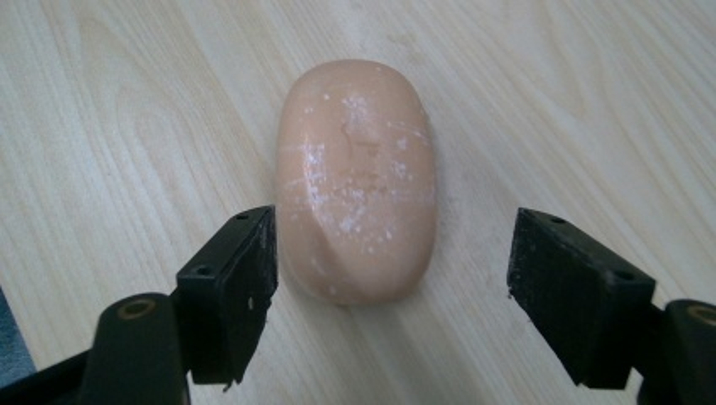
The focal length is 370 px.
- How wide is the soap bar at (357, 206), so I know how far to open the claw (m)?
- About 0.056 m across.
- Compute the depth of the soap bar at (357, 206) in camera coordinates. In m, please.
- The soap bar at (357, 206) sits about 0.122 m away.
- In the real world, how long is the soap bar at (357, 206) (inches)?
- That's around 3.5 in.
